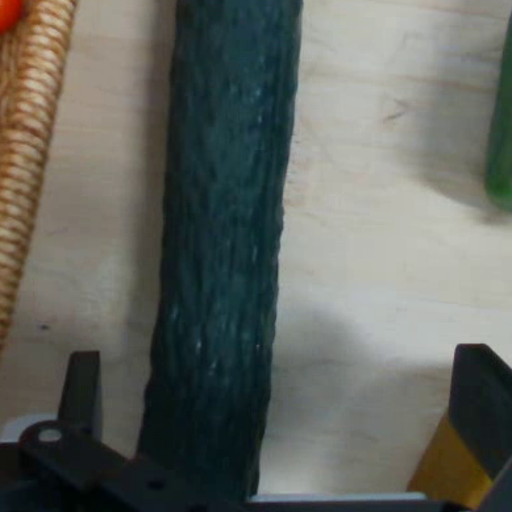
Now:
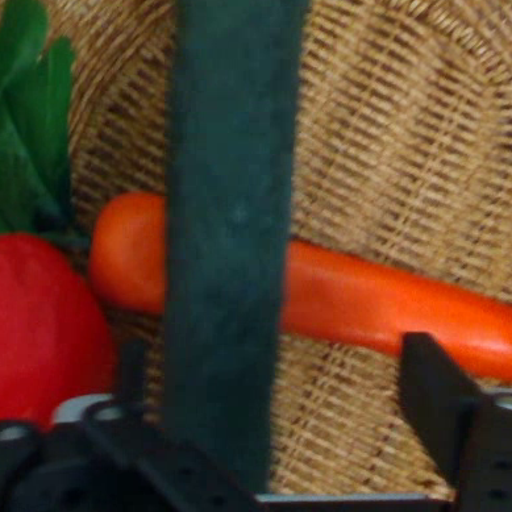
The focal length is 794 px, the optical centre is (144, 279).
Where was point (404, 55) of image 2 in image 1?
out of view
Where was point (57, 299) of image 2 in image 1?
out of view
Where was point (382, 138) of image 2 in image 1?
out of view
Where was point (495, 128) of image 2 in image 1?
out of view
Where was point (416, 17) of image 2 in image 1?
out of view
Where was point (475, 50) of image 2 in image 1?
out of view
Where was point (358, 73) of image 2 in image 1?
out of view
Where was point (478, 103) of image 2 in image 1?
out of view
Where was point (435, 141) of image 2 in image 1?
out of view
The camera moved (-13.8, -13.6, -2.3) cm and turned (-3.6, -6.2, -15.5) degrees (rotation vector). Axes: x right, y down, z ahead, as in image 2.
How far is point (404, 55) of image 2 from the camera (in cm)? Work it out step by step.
In image 1: out of view, so can't triangulate
Depth ≈ 28.3 cm
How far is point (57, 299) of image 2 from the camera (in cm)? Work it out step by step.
In image 1: out of view, so can't triangulate
Depth ≈ 23.7 cm
